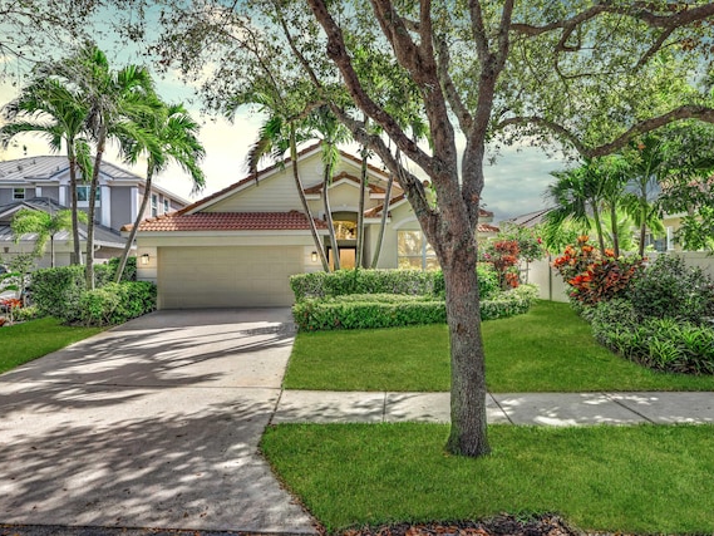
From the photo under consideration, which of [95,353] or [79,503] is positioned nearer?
[79,503]

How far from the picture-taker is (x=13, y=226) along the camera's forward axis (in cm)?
1730

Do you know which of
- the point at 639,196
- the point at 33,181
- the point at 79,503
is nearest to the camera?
the point at 79,503

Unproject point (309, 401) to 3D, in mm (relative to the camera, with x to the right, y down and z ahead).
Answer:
(-621, 1729, 6439)

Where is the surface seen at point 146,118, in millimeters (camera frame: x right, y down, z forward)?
(-5996, -4246, 13989)

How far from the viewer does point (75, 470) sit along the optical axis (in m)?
4.28

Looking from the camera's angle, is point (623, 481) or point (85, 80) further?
point (85, 80)

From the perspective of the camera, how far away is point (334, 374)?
7.70 metres

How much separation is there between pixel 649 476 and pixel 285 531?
9.79ft

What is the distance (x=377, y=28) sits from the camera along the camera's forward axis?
7648 mm

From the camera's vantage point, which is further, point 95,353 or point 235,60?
point 95,353

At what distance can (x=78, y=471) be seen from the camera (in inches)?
168

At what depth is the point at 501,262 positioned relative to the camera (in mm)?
16564

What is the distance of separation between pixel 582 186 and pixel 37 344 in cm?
1309

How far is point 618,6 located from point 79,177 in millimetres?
24198

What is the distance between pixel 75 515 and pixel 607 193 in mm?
12375

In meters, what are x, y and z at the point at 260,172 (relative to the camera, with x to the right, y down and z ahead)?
(-3.49, -3.44, 17.83)

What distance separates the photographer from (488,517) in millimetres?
3469

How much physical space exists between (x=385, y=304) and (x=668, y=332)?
19.0 ft

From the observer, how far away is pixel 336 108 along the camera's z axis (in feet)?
16.1

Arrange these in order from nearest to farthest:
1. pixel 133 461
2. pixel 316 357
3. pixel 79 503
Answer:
1. pixel 79 503
2. pixel 133 461
3. pixel 316 357

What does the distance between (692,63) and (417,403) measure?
6.89 m

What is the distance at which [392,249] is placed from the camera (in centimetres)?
1761
